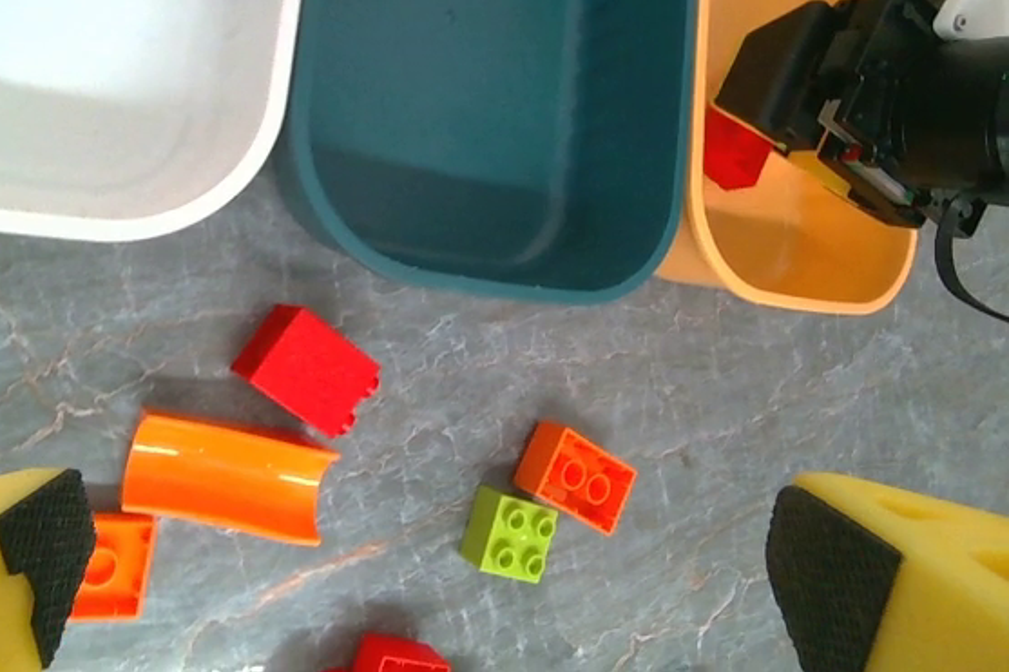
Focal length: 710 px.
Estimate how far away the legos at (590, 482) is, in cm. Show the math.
Actual span ≈ 5.3 cm
Opposite edges: (526, 449), (626, 501)
Span in pixels = sqrt((626 - 526)^2 + (501 - 449)^2) = 113 px
Depth = focal length * actual span / span in pixels = 710 * 5.3 / 113 = 33.3 cm
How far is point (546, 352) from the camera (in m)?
0.33
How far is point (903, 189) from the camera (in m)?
0.29
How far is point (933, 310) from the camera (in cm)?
48.6
